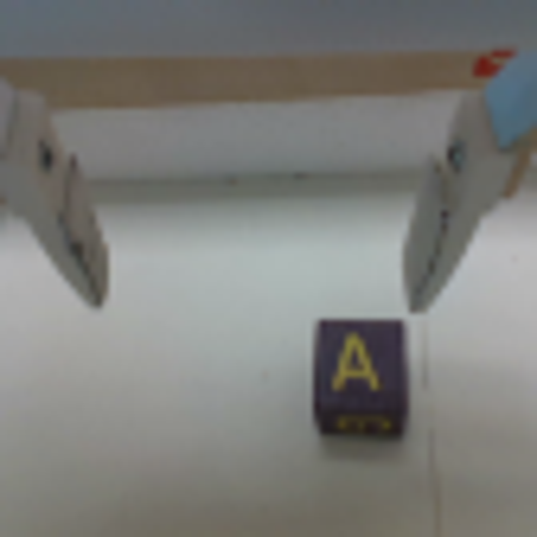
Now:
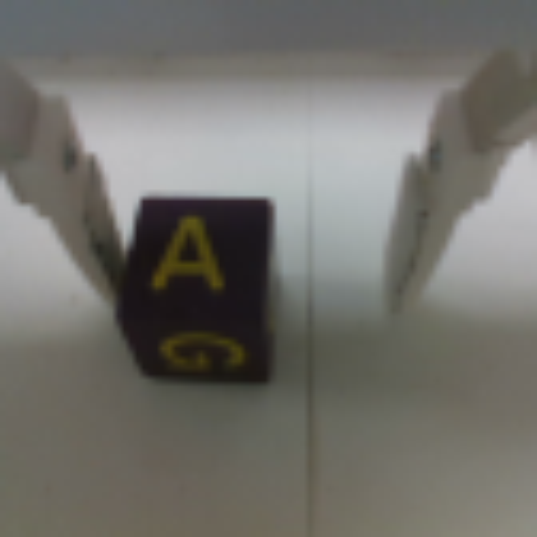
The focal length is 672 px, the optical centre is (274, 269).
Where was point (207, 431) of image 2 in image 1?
[364, 468]
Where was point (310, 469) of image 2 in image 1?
[433, 495]
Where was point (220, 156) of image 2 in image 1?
[352, 262]
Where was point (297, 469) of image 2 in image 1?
[424, 494]
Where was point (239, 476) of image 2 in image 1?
[387, 498]
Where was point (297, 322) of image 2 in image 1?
[417, 392]
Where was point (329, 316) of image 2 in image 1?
[439, 387]
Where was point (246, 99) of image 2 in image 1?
[367, 213]
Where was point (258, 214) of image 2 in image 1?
[396, 333]
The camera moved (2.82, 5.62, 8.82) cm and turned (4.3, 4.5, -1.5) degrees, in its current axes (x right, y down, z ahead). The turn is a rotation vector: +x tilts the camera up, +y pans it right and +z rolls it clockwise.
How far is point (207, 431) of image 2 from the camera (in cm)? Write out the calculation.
In image 1: (364, 468)
Lens distortion: small
Corrected for the turn = (364, 468) rotated by (-4.3, -4.5, 1.5) degrees = (306, 524)
Disparity in x = 306 - 207 = 99 px
Pixels from centre = 306 - 274 = 32 px
Depth = (focal length × move right - pixels from centre × move ahead) / disparity = (672 × 2.82 - 32 × 8.82) / 99 = (1895.04 - 282.24) / 99 = 1612.8 / 99 = 16.3 cm
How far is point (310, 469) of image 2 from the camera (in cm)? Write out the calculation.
In image 1: (433, 495)
Lens distortion: small
Corrected for the turn = (433, 495) rotated by (-4.3, -4.5, 1.5) degrees = (375, 552)
Disparity in y = 552 - 469 = 83 px
Pixels from centre = 552 - 269 = 283 px
Depth = (focal length × move down - pixels from centre × move ahead) / disparity = (672 × 5.62 - 283 × 8.82) / 83 = (3776.64 - 2496.06) / 83 = 1280.58 / 83 = 15.4 cm
